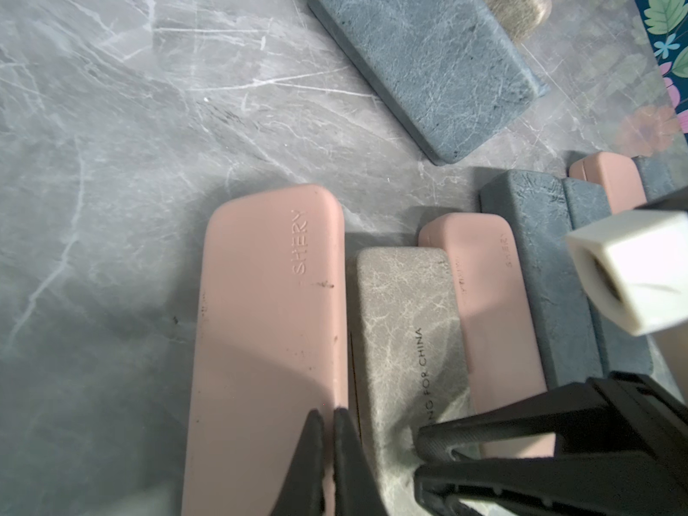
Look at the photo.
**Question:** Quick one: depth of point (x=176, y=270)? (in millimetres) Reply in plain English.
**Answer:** About 148 mm.

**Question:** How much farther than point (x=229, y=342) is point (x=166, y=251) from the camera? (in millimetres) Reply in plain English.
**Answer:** That's about 40 mm.

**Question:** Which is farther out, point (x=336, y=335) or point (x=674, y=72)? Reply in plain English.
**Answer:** It's point (x=674, y=72).

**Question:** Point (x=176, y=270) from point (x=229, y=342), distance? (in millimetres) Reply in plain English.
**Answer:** Roughly 65 mm.

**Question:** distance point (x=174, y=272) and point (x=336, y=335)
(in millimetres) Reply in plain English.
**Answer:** About 100 mm apart.

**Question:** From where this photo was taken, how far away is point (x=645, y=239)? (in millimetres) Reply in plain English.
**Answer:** Roughly 88 mm from the viewpoint.

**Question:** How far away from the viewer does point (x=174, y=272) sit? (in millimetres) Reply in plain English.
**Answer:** 148 mm from the camera.

